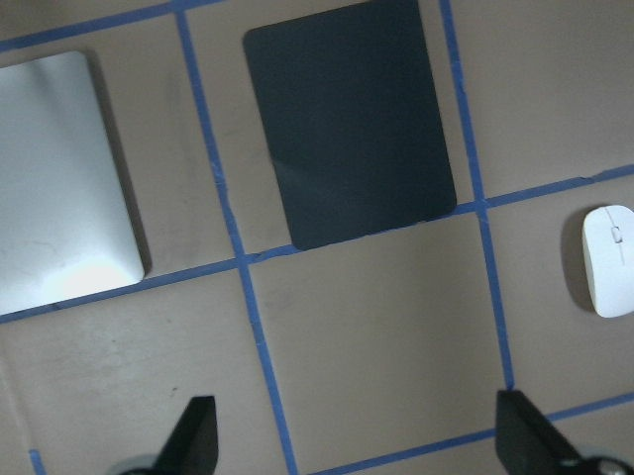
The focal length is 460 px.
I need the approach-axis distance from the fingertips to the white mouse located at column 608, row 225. Around 297 mm to go.
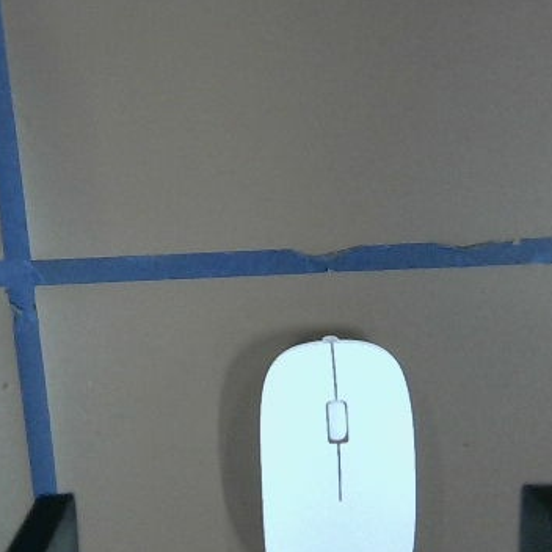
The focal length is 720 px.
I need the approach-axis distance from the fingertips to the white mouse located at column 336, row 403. Around 110 mm to go.
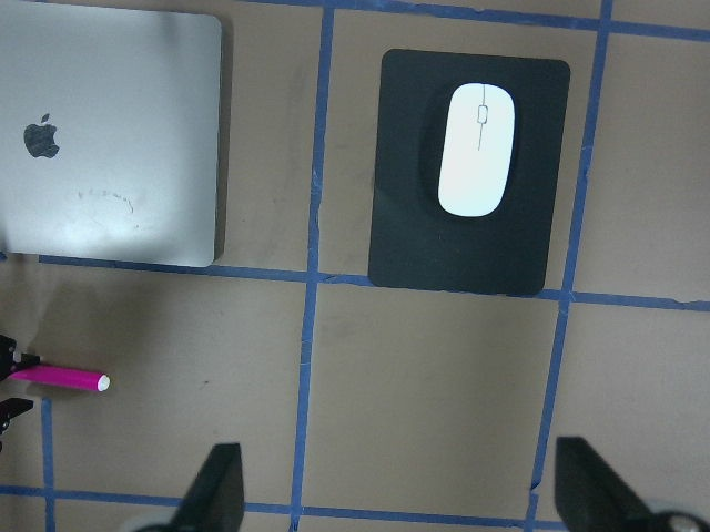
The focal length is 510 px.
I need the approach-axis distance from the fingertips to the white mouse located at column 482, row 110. Around 289 mm to go.
